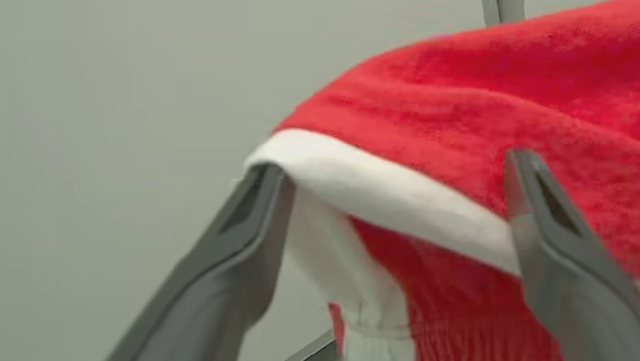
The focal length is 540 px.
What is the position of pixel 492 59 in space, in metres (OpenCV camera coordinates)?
(0.043, -0.030, 0.126)

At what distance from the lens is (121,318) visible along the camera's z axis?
0.667 metres

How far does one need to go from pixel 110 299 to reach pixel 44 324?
2.83 inches

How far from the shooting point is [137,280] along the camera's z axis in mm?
662

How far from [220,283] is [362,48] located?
643 millimetres

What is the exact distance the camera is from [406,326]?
0.431ft

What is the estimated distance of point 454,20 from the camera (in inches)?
28.96

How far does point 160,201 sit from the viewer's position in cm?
64.4

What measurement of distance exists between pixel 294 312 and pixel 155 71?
0.381m

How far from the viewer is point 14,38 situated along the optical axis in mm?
531

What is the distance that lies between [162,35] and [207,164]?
0.506ft

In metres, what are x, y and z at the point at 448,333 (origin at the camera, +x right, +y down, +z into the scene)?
(0.032, 0.038, 0.130)

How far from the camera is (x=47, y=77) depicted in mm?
556

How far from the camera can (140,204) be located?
2.087 ft

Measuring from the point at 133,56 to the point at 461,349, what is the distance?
53.7 cm

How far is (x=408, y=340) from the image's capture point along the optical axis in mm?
132

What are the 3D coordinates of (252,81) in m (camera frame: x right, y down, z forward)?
(-0.077, -0.119, 0.646)

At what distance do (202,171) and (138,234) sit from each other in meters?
0.102
